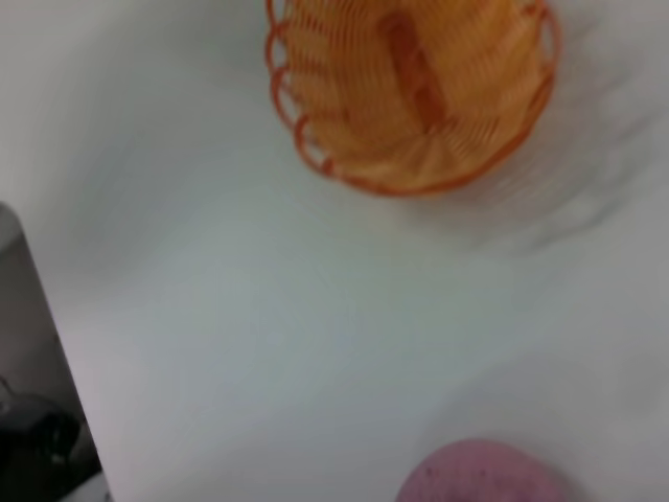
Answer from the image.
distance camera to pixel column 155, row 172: 397 mm
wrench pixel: No wrench in this image
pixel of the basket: column 418, row 88
